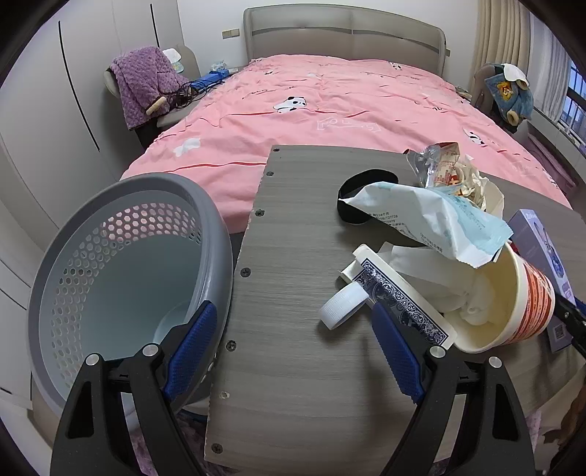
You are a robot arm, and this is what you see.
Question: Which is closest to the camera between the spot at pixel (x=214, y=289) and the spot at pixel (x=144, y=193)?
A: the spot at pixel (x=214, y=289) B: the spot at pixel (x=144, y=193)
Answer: A: the spot at pixel (x=214, y=289)

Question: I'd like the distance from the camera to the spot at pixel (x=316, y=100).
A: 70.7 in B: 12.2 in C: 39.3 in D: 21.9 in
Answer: D: 21.9 in

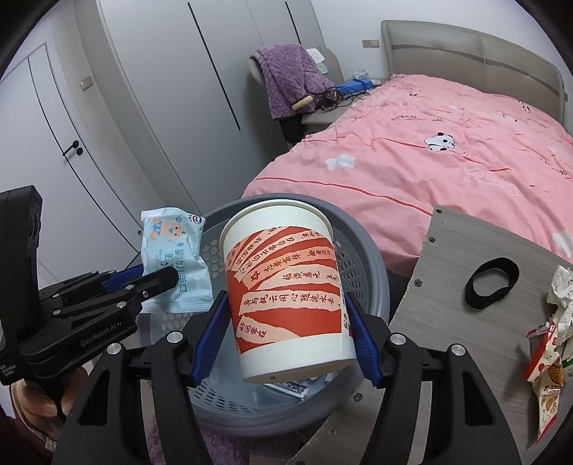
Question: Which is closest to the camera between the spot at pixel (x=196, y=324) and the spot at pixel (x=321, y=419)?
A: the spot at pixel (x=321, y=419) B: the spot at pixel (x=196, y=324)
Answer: B: the spot at pixel (x=196, y=324)

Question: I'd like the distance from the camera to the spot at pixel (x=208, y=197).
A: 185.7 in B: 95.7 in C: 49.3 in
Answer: C: 49.3 in

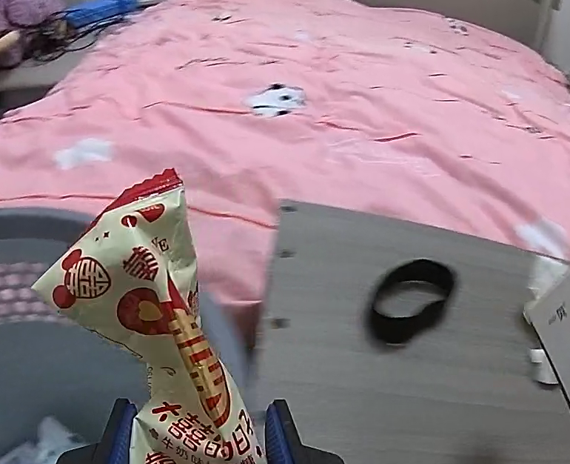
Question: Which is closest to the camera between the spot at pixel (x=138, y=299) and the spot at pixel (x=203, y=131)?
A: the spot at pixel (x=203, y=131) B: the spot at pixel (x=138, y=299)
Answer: B: the spot at pixel (x=138, y=299)

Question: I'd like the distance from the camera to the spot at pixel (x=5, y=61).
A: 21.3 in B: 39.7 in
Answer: B: 39.7 in

